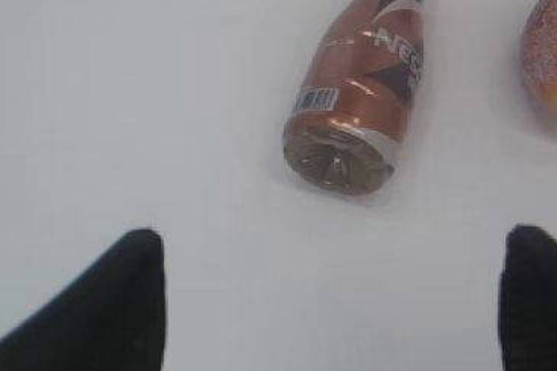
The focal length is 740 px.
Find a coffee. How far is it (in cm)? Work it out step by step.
Location: (363, 87)
Edge pixels: (318, 50), (418, 84)
Span in pixels = sqrt((418 - 318)^2 + (84 - 50)^2) = 106 px
Real span: about 5.4 cm
Depth = focal length * real span / span in pixels = 740 * 5.4 / 106 = 37.7 cm
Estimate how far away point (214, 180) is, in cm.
38.9
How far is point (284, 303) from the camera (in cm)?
34.8
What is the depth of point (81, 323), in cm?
8.8
